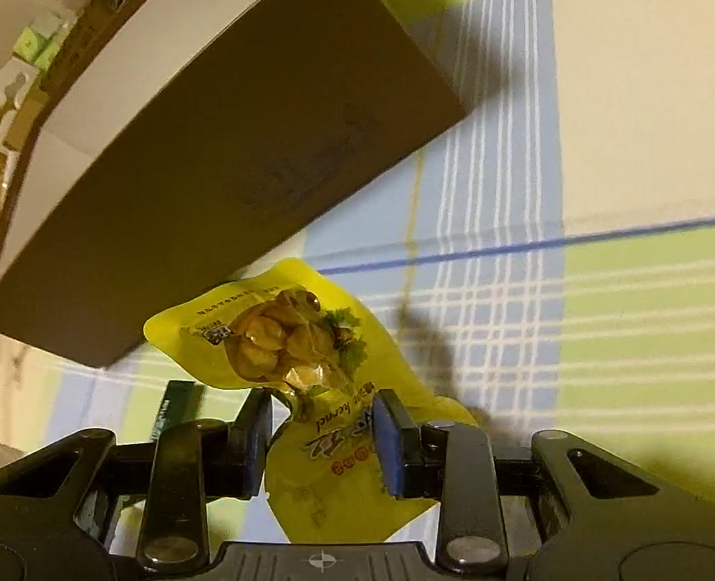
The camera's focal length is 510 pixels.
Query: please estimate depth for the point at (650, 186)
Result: Approx. 176 millimetres
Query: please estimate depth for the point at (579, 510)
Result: Approx. 64 millimetres
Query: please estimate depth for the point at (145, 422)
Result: Approx. 316 millimetres
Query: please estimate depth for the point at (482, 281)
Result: Approx. 210 millimetres
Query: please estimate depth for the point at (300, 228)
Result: Approx. 285 millimetres
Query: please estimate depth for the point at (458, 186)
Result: Approx. 233 millimetres
